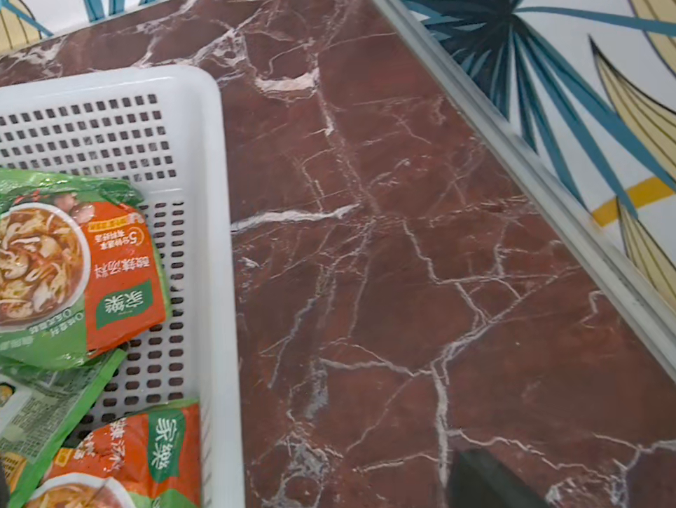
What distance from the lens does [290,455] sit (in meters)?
0.321

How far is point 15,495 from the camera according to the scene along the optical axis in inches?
9.88

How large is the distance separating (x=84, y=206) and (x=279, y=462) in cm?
23.1

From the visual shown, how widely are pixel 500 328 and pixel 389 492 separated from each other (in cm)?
13.1

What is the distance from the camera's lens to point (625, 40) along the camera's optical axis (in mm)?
376

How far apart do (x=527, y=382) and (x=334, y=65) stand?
0.310 metres

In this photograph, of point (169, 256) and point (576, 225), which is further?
point (576, 225)

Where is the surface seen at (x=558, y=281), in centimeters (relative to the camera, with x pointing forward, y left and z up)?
(39.1, -15.0, -1.5)

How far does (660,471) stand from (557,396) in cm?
5.8

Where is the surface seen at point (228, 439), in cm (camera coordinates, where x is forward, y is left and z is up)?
(22.1, 5.2, -7.9)

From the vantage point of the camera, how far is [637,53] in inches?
14.73

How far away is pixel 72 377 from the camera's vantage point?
12.26 inches

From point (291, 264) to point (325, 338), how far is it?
61 mm

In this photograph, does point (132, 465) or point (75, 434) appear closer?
point (132, 465)

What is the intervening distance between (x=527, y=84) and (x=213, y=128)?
315mm

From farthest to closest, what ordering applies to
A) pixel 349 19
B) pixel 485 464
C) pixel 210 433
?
pixel 349 19, pixel 210 433, pixel 485 464

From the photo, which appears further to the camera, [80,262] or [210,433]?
[80,262]

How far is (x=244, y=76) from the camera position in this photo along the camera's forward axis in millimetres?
474

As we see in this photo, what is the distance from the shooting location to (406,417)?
1.113 ft

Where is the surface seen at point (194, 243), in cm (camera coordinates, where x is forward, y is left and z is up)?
(37.7, 12.0, 0.8)

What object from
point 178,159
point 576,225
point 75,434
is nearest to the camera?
point 75,434

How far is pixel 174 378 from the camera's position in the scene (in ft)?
1.078

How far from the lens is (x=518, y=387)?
0.354 m
